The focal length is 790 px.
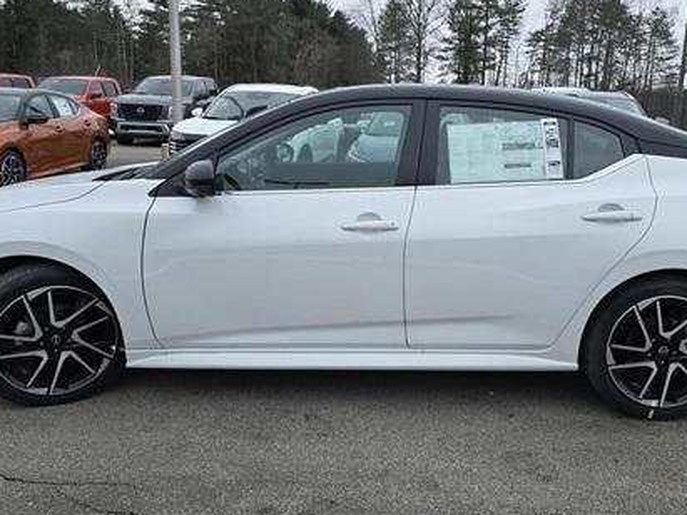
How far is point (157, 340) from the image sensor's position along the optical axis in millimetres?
3858

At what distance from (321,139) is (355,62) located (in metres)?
61.8

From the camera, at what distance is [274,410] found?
3879mm

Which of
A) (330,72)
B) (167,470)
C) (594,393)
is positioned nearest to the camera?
(167,470)

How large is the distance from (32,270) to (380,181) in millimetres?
1717

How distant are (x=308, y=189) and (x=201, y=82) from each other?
22.3m

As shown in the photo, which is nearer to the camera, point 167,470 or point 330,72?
point 167,470

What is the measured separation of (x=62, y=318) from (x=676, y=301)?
2950mm

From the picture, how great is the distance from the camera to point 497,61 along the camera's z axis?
6155 centimetres

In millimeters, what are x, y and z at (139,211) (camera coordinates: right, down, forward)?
(-966, -219, 3794)

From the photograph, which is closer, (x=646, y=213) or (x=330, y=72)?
(x=646, y=213)

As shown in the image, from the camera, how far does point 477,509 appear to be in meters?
2.96

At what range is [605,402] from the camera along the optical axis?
3.81 meters

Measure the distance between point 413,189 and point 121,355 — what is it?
5.48 ft

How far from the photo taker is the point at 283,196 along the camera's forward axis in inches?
148

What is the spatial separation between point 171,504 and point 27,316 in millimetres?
1373

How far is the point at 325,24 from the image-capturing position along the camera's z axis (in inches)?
2582

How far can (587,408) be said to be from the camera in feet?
12.7

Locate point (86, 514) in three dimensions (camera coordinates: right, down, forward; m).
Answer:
(-0.96, 0.95, 2.98)

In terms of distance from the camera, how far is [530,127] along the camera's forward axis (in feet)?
12.4

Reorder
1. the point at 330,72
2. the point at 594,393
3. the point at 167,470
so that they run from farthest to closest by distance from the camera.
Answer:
1. the point at 330,72
2. the point at 594,393
3. the point at 167,470

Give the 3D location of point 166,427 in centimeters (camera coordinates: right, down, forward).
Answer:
(-82, 79, 371)
